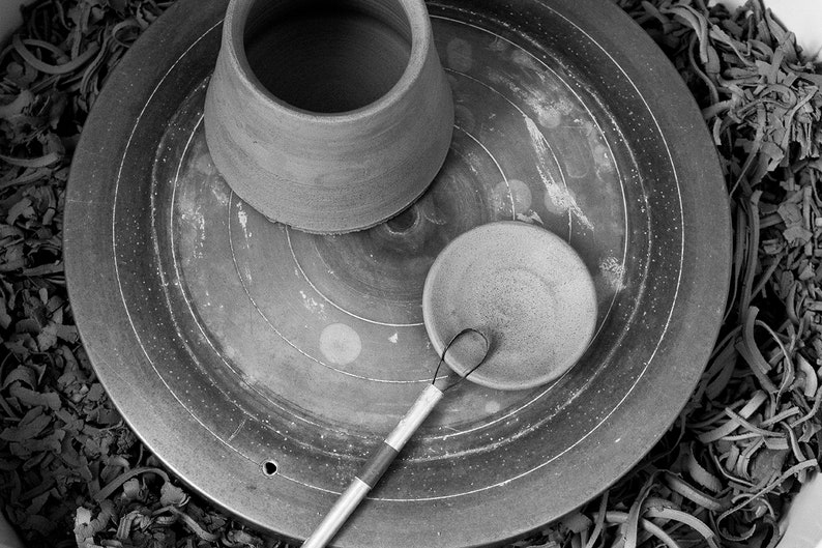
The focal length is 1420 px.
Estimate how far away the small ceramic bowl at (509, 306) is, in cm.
62.3
